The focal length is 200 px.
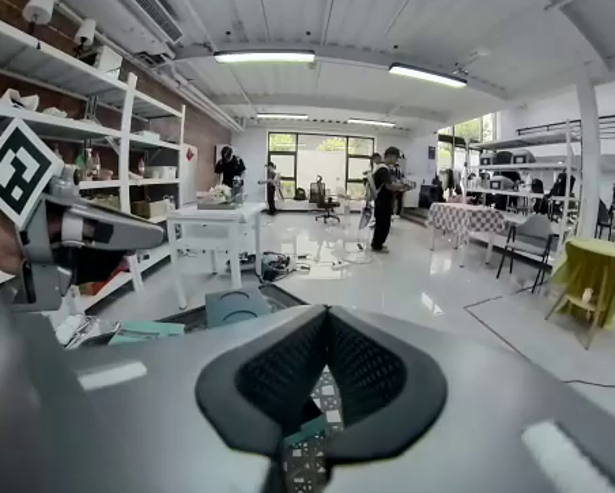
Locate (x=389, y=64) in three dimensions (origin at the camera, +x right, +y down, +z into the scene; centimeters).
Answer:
(105.9, -235.8, 190.1)

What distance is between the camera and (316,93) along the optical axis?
3377 millimetres

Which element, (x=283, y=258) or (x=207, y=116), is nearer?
(x=283, y=258)

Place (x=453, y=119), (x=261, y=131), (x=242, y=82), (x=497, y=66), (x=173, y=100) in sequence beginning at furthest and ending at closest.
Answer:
(x=261, y=131) > (x=453, y=119) > (x=242, y=82) > (x=173, y=100) > (x=497, y=66)

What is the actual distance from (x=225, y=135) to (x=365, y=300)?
526.7 centimetres

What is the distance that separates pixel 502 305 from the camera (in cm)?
139.3

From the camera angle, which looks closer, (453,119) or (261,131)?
(453,119)

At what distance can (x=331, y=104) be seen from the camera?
3604mm

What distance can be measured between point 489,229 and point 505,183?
1.14 m

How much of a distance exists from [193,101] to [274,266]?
3.30 meters

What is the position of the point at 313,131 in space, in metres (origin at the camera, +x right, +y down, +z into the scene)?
(0.113, -2.827, 4.545)

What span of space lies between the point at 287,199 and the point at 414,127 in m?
3.81

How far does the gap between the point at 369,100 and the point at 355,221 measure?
9.342 feet

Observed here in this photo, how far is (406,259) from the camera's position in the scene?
2.62 meters

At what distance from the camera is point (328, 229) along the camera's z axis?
4.18 meters

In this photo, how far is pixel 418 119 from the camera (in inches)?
148.74

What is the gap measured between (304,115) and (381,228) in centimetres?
317.9

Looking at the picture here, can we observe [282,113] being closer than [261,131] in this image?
Yes

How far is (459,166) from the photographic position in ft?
14.57

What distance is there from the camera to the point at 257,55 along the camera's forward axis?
5.419 ft

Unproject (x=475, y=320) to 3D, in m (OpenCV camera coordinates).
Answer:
(1.296, 0.649, 1.323)

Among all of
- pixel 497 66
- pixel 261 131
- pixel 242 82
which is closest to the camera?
pixel 497 66

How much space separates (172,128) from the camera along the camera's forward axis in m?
2.60
